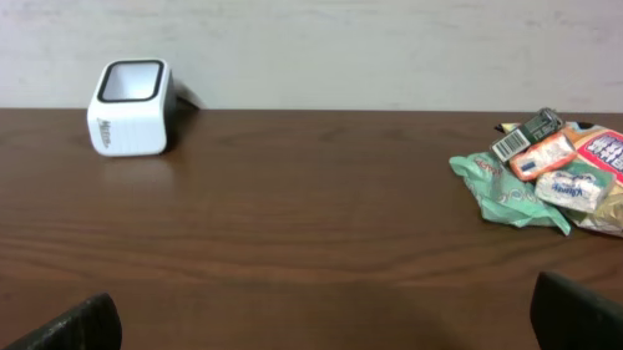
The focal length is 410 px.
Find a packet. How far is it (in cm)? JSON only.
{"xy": [510, 204], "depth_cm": 36.7}
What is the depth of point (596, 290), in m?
0.314
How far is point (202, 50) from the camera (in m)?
0.569
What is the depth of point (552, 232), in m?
0.374
